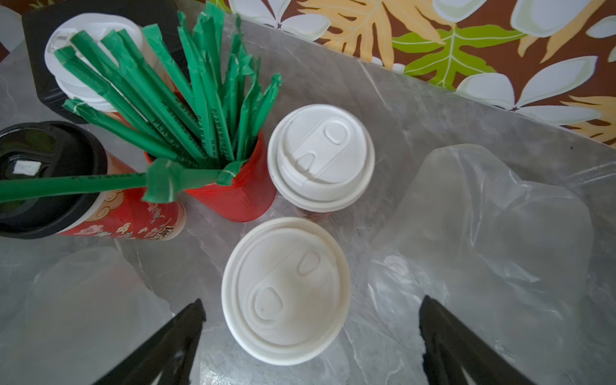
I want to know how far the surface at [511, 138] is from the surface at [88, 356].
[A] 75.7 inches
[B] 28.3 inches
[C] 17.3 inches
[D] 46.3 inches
B
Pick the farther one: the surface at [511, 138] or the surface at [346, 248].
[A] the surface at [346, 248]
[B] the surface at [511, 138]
B
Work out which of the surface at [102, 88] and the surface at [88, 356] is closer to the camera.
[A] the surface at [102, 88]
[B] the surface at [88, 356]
A
